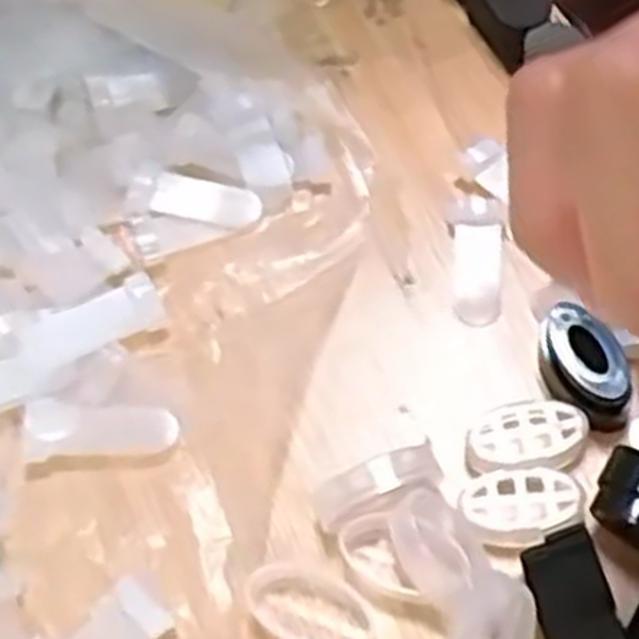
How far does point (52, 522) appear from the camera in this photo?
0.29 m

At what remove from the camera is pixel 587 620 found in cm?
25.5

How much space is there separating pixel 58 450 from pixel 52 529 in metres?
0.02

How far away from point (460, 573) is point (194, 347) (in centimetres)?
10.0

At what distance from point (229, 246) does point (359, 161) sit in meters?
0.05

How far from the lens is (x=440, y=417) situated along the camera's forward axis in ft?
0.96

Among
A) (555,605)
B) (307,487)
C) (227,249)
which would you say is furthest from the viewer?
(227,249)

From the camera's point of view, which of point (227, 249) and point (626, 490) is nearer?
point (626, 490)

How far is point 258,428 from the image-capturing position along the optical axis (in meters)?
0.30

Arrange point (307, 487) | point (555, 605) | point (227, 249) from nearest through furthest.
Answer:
point (555, 605) < point (307, 487) < point (227, 249)

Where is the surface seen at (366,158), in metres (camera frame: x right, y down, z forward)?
(0.015, -0.051, 0.337)

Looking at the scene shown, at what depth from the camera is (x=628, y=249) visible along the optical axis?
0.441 ft

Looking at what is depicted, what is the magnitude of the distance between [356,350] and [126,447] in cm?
6.7

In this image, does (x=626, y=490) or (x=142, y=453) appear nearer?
(x=626, y=490)

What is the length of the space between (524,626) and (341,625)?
0.05m

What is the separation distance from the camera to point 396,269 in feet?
1.04

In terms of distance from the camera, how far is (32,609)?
0.925 feet

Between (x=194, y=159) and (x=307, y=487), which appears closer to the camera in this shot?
(x=307, y=487)

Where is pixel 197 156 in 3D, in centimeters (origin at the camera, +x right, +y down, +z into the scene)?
(-3.7, -5.1, 34.0)

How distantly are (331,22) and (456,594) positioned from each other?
19.9 cm

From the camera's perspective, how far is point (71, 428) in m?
0.30

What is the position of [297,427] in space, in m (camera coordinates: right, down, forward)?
(-0.005, 0.029, 0.299)

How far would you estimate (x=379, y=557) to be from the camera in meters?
0.28
